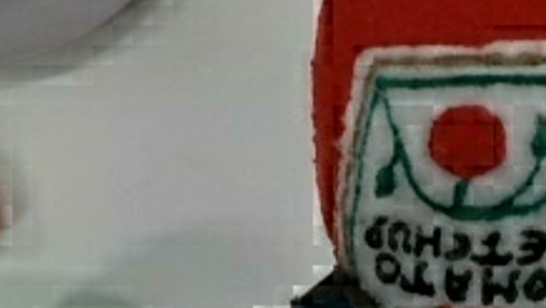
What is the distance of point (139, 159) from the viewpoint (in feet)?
1.283

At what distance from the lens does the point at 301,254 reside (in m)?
0.378

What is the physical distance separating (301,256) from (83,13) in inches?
6.37

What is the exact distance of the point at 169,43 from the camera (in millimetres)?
396

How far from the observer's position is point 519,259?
14.1 centimetres

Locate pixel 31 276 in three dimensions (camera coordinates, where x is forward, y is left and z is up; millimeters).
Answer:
(390, 118, -60)

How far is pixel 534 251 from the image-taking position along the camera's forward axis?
141 millimetres

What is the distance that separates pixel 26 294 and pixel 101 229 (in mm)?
48

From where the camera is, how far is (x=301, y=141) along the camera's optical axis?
0.383 m

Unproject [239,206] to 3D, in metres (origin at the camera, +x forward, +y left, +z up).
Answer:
(0.384, 0.017, -0.026)

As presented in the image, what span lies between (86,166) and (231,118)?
0.076 m

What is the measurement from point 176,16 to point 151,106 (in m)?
0.048

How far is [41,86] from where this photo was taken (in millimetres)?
399

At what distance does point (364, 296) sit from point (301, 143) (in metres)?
0.246

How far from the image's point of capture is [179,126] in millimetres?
391

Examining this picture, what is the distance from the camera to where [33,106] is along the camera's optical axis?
39.8 cm

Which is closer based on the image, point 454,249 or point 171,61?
point 454,249

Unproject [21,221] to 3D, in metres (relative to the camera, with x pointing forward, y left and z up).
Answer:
(0.393, 0.124, -0.033)

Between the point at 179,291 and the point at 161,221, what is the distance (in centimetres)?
3.6
